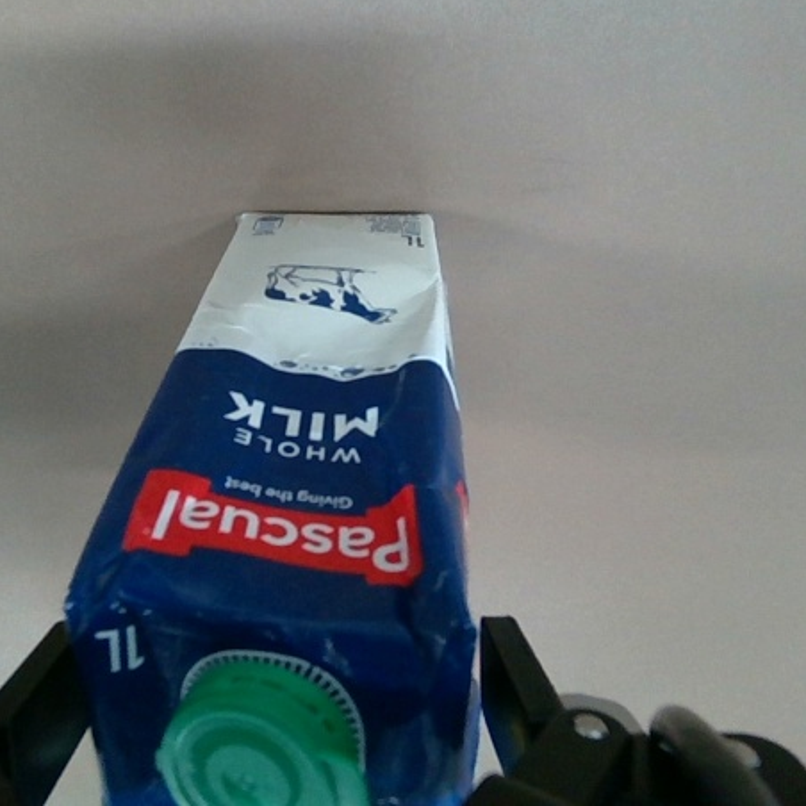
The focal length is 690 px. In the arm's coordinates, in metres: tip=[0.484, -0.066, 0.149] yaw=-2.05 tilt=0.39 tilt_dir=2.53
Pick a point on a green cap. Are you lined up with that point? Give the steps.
Green cap: pixel (266, 735)
Spot straight below the gripper: (321, 349)
Error right in the image ≈ 0.003 m
Error up in the image ≈ 0.034 m (measured in the arm's xy plane; from this camera angle, the point appears below the landing spot)
Image right, in the arm's axes = (cos(yaw), sin(yaw)) = (cos(-2.05), sin(-2.05)) = (-0.461, -0.887)
Image up, in the arm's axes = (-sin(yaw), cos(yaw)) = (0.887, -0.461)
Move = error right × image right + error up × image up = 0.003 × (-0.461, -0.887) + 0.034 × (0.887, -0.461) = (0.029, -0.018) m
New position = tip + move = (0.484, -0.066) + (0.029, -0.018) = (0.513, -0.084) m
Distance to move = √(0.029² + (-0.018)²) = 0.034 m
Lined up (within 0.02 m)? 0.034 ≥ 0.02, so no
